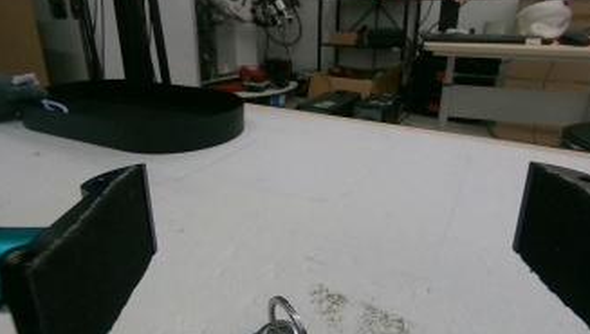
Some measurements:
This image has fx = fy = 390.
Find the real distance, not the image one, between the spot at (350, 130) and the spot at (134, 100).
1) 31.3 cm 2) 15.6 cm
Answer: 1) 31.3 cm
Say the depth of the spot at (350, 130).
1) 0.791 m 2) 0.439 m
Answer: 2) 0.439 m
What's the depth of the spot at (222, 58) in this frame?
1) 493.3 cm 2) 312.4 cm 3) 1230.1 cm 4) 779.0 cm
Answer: 2) 312.4 cm
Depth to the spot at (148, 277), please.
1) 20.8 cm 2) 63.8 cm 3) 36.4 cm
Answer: 1) 20.8 cm
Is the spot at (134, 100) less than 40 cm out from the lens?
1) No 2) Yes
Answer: 1) No
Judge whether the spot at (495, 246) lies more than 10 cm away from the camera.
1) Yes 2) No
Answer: 1) Yes
